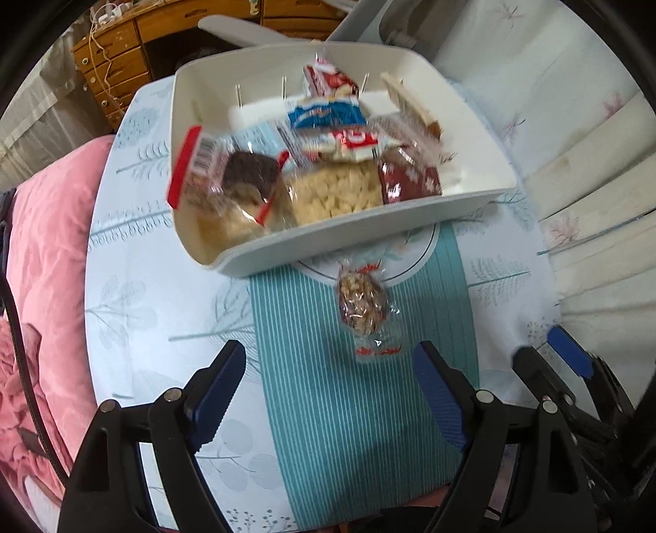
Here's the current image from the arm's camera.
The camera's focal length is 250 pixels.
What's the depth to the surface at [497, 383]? Estimated at 237 millimetres.
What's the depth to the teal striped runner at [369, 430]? Estimated at 205 millimetres.
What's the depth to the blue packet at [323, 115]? Estimated at 207 millimetres.
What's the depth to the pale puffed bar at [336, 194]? Estimated at 192 millimetres.
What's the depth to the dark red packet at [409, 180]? Estimated at 198 millimetres.
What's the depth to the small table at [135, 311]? Estimated at 192 millimetres.
